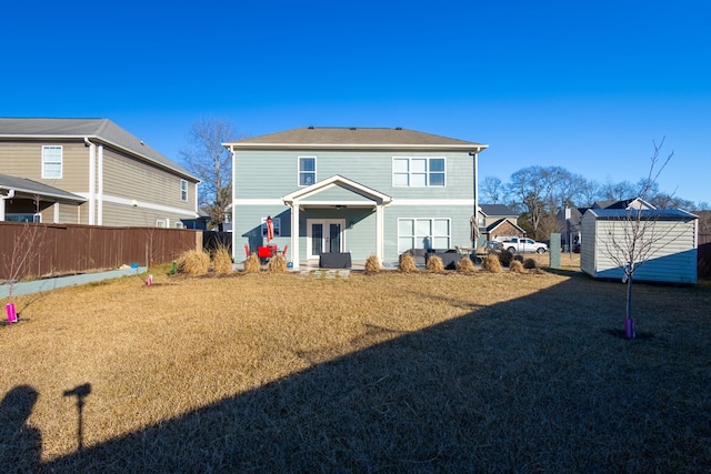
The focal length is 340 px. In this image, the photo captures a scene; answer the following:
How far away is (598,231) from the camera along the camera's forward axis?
36.7ft

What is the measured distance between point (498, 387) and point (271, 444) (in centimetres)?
218

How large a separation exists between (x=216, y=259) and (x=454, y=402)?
1136 centimetres

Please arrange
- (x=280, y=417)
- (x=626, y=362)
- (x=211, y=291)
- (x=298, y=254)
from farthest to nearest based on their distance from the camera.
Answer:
(x=298, y=254), (x=211, y=291), (x=626, y=362), (x=280, y=417)

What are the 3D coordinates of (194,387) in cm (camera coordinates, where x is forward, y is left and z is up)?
(335, 158, -148)

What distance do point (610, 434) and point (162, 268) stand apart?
15263 millimetres

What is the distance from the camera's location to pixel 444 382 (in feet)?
11.3

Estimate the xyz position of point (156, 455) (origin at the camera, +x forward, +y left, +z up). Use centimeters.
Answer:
(239, 140, -153)

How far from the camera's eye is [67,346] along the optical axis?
4.53 metres

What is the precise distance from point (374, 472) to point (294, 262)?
1171 centimetres

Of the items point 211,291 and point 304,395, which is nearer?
point 304,395

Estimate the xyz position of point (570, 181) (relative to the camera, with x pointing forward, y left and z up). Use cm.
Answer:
(5275, -3323, 859)

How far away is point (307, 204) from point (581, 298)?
32.1ft

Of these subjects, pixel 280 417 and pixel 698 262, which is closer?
pixel 280 417

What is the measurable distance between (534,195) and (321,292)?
175ft

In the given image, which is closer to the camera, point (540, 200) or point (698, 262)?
point (698, 262)

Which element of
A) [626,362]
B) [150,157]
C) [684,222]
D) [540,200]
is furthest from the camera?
[540,200]

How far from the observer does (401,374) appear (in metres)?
3.62

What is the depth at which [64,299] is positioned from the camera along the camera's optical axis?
26.0ft

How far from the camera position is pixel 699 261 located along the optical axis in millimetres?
12062

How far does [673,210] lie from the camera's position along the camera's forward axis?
11.0m

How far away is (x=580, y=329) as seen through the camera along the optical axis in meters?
5.33

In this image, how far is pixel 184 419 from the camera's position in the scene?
2818mm
